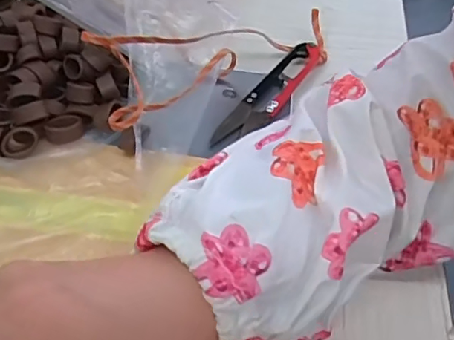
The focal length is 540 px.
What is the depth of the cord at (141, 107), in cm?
33.0
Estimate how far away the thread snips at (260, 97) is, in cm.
33.4
